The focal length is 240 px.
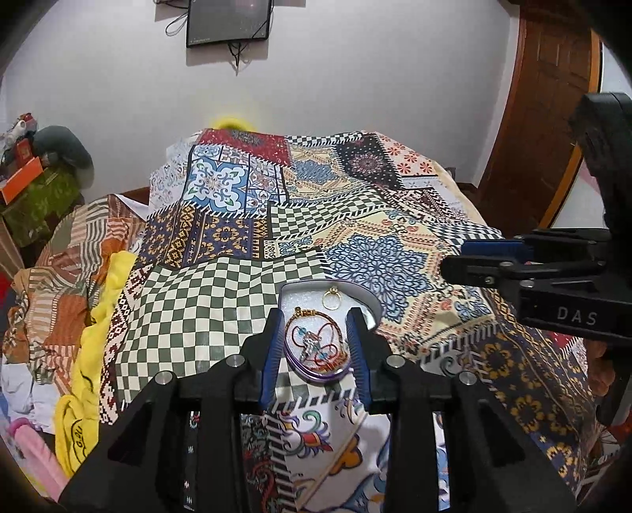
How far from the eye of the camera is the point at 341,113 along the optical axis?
1249mm

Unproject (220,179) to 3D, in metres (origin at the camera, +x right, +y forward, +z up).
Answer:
(-0.189, 0.435, 0.147)

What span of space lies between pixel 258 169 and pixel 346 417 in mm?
481

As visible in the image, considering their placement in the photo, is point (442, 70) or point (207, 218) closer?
point (207, 218)

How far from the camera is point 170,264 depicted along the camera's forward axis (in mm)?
295

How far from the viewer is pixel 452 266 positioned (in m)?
0.135

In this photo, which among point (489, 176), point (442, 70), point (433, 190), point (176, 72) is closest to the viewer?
point (433, 190)

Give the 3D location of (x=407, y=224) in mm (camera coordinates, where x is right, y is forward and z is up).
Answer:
(135, 343, 44)

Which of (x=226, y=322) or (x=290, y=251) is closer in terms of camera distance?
(x=226, y=322)

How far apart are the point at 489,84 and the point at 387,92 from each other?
40.93 inches

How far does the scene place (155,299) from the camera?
0.234 meters

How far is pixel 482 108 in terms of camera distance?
1.369 meters

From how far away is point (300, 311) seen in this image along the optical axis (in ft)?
0.754

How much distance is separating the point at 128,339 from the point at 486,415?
1.025 feet

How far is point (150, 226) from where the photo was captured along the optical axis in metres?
0.384

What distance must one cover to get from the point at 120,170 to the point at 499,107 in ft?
9.311

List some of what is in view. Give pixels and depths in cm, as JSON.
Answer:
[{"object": "filled jewelry tray", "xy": [367, 304], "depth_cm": 23.7}, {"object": "patchwork bedspread", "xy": [221, 299], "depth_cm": 24.8}]

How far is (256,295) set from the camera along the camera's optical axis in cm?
25.6
